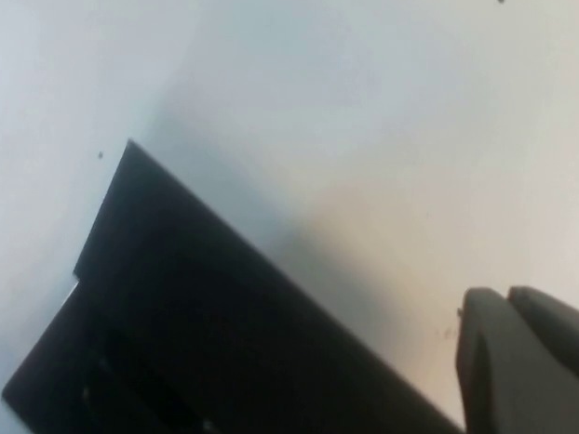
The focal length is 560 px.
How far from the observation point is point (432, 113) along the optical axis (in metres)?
0.248

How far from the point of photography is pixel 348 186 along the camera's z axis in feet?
0.854

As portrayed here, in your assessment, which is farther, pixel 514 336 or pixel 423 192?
pixel 423 192

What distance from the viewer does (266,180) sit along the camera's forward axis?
0.275 m

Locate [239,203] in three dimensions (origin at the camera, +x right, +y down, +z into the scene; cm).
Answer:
(-2.5, -0.6, 27.9)

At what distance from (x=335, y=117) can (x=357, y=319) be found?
3.69 inches

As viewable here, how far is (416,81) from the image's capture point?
0.815ft

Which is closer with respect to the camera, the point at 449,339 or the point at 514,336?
the point at 514,336

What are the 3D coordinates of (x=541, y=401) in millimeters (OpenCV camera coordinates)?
(30, 22, 68)

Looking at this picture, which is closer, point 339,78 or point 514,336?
point 514,336

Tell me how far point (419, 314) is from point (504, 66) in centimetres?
10.9

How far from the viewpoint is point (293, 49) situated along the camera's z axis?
270 millimetres

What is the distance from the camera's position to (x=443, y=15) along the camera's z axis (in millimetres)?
244

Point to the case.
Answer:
[208, 321]

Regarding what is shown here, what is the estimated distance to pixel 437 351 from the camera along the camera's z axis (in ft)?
0.786

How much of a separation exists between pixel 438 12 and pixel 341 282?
0.410ft

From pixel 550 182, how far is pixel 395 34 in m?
0.092

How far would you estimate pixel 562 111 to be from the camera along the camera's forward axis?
0.231 meters
